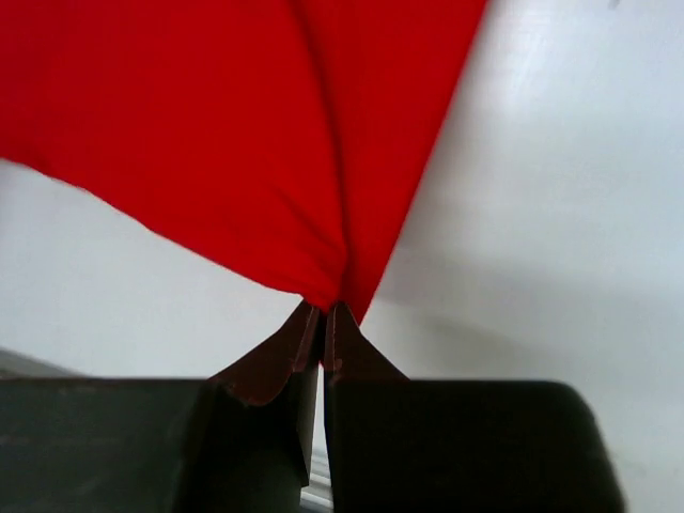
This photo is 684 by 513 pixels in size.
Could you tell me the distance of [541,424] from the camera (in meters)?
0.033

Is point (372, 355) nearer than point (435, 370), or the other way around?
point (372, 355)

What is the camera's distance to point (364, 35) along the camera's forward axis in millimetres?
216

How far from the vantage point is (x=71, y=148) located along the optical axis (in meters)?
0.292

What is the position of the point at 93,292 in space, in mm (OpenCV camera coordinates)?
(-200, 24, 333)

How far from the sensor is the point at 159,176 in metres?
0.272

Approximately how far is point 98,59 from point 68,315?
205 millimetres

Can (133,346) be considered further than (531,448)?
Yes

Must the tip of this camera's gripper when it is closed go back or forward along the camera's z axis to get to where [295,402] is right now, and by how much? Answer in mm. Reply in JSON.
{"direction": "back", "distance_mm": 70}

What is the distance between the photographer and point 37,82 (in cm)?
28.9

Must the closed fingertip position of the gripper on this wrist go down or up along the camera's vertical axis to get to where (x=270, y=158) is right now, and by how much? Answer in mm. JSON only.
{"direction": "up", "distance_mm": 79}

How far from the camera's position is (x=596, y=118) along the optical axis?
212mm

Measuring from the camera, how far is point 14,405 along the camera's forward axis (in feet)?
0.109

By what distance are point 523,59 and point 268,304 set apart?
0.693ft

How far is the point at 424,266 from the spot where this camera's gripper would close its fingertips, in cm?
12.0

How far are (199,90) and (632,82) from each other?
23.7 centimetres

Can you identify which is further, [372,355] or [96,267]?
[96,267]

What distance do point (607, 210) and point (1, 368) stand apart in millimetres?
507

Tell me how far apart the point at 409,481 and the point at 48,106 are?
358 mm

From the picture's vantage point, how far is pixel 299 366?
88mm

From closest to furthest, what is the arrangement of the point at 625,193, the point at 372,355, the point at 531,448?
the point at 531,448, the point at 372,355, the point at 625,193

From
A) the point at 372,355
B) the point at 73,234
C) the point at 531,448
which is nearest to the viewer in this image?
the point at 531,448

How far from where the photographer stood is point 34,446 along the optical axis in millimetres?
31

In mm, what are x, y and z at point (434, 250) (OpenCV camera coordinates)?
(55, -7, 250)

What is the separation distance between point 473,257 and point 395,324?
0.065 m

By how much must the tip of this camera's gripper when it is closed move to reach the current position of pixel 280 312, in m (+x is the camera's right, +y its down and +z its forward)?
(-0.036, 0.018, 0.140)

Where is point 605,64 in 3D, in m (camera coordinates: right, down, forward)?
(0.131, -0.099, 0.206)
